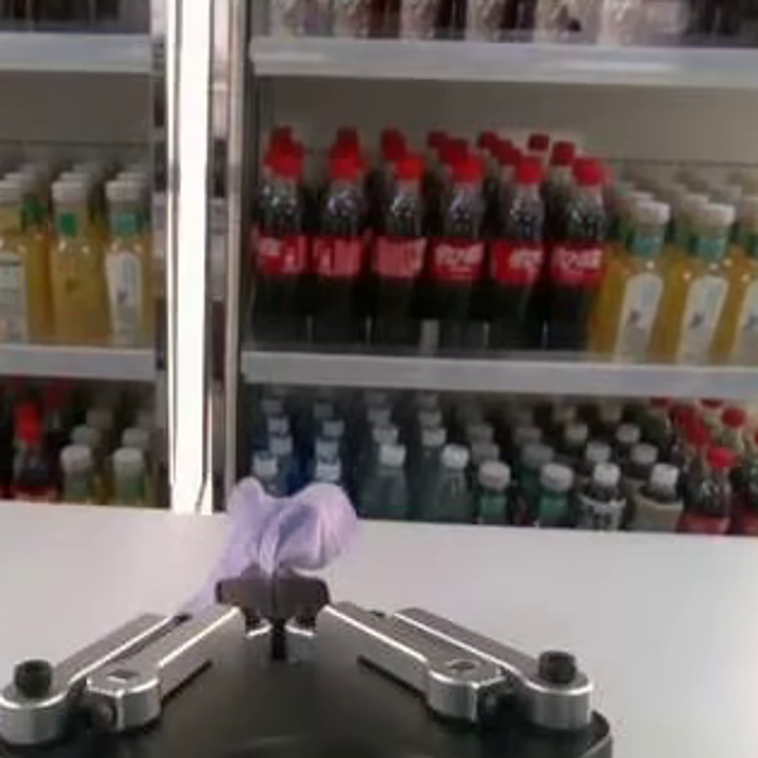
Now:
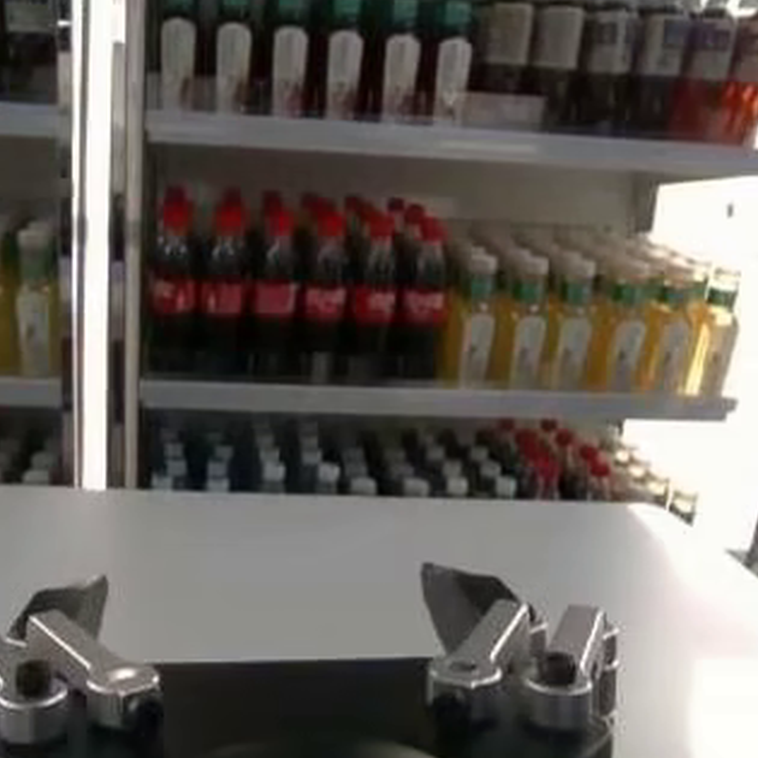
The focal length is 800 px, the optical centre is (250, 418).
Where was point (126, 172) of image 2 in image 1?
[228, 110]
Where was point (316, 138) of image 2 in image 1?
[448, 63]
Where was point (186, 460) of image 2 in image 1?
[292, 438]
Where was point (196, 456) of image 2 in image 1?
[302, 433]
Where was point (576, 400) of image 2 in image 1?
[757, 377]
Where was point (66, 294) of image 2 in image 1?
[159, 253]
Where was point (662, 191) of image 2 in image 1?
out of view
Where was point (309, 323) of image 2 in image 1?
[437, 285]
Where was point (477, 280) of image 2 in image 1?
[643, 232]
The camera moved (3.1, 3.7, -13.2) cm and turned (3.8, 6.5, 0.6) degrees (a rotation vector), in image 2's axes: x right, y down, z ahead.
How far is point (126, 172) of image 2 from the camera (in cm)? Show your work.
In image 1: (228, 110)
Lens distortion: small
Corrected for the turn = (228, 110) rotated by (-3.8, -6.5, -0.6) degrees = (135, 168)
Shift in x = 135 − 126 = 9 px, too small to triangulate
Depth ≈ 98.8 cm
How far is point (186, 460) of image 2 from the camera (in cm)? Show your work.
In image 1: (292, 438)
Lens distortion: small
Corrected for the turn = (292, 438) rotated by (-3.8, -6.5, -0.6) degrees = (202, 491)
Shift in y = 491 − 460 = 31 px
Pixels from centre = 491 − 418 = 73 px
Depth = (focal length × move down − pixels from centre × move ahead) ÷ shift = (800 × 3.7 − 73 × (-13.2)) ÷ 31 = (2960 − (-963.6)) ÷ 31 = 3923.6 ÷ 31 = 126.6 cm
